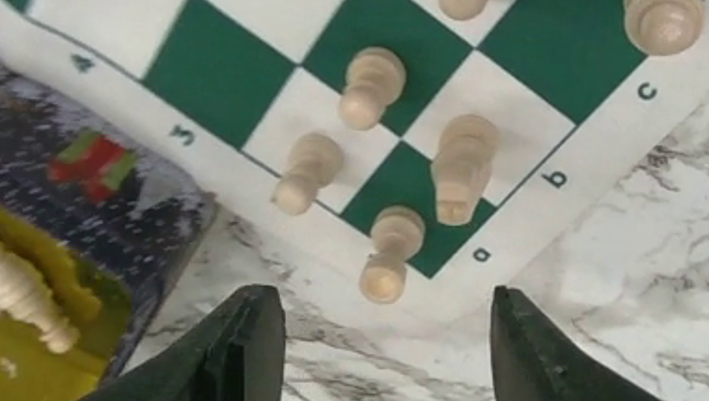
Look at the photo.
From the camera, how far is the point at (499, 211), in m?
0.249 m
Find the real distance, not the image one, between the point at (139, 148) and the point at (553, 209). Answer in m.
0.131 m
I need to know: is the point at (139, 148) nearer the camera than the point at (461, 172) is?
Nope
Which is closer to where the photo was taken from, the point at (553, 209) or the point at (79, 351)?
The point at (553, 209)
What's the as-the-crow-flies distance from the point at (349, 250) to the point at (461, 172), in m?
0.071 m
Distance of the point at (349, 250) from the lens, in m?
0.271 m
